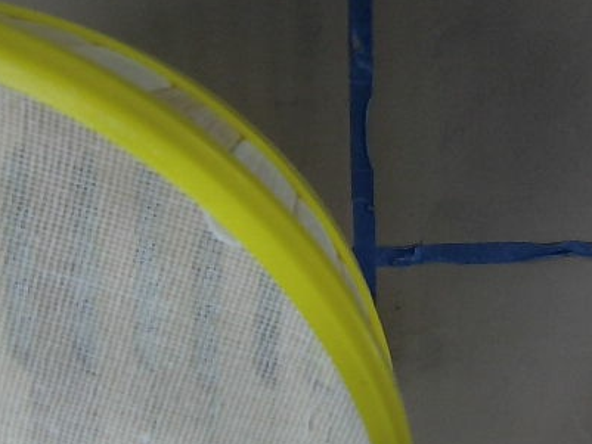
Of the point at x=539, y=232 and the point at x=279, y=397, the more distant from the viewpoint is the point at x=539, y=232.
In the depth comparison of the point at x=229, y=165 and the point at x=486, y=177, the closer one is the point at x=229, y=165.
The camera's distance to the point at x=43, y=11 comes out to 29.8 centimetres.
